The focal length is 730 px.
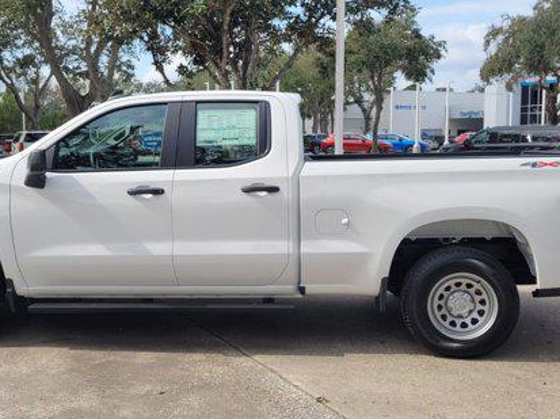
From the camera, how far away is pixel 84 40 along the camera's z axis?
1110 inches

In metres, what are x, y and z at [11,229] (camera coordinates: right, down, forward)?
(-2.01, 0.15, 5.41)

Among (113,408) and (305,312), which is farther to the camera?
(305,312)

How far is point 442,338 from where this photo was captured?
5.45m

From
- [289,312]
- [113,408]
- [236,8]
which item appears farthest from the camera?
[236,8]

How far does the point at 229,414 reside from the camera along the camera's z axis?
14.4 ft

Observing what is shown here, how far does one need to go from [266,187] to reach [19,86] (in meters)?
57.8

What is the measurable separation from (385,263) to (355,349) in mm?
800

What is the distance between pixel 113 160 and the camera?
5.49 m

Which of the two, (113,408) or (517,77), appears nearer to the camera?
(113,408)

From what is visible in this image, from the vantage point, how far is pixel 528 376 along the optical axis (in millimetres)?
5176

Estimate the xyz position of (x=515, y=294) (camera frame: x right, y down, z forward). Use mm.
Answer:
(1691, 613, 5362)

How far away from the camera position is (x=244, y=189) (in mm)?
5305

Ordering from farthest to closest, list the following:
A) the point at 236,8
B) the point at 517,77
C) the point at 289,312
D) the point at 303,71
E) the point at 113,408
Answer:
the point at 303,71 > the point at 517,77 > the point at 236,8 > the point at 289,312 > the point at 113,408

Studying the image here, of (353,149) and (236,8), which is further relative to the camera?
(353,149)

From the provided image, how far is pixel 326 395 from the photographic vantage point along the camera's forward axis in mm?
4738

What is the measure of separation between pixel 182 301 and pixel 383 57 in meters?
30.2

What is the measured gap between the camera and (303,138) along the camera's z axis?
555cm

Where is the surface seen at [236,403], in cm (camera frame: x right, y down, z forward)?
(-27, 120, 456)

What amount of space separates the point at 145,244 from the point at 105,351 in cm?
92

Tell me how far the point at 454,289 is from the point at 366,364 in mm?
854

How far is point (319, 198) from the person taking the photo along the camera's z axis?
532 centimetres

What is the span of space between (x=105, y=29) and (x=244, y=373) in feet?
48.9
